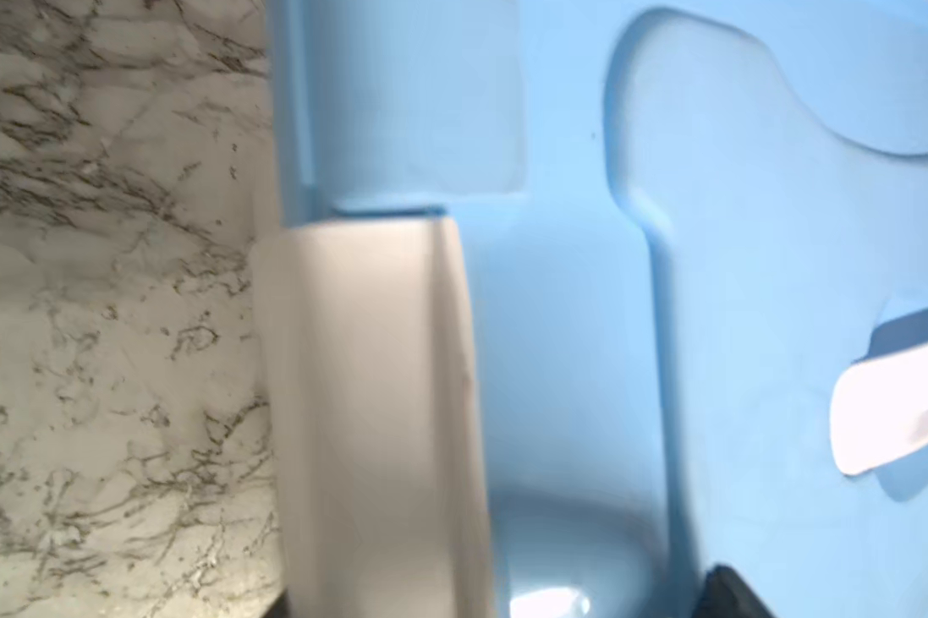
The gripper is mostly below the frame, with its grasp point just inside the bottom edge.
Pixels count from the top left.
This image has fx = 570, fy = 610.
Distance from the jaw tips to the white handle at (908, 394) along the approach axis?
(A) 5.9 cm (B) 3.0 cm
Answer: A
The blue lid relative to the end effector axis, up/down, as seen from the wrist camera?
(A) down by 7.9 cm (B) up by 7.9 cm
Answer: B
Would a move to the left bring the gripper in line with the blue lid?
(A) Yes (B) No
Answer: B
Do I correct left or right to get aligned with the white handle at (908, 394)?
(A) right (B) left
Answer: A
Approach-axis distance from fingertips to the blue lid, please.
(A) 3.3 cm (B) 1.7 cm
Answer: A
